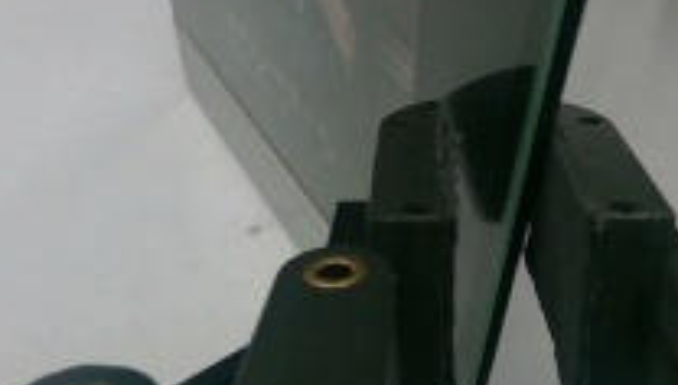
the spot at (x=76, y=115) or the spot at (x=301, y=295) nearer camera:
spot at (x=301, y=295)
measured depth of the spot at (x=477, y=70) (millimeters):
88
straight-line distance the spot at (x=477, y=70) to the spot at (x=76, y=115) (millimeters):
205
the spot at (x=669, y=314) or the spot at (x=278, y=256) nearer camera:
spot at (x=669, y=314)
the spot at (x=304, y=141) vs the spot at (x=76, y=233) farther:
spot at (x=76, y=233)
d(the spot at (x=278, y=256), the spot at (x=669, y=314)) (millimeters):
146
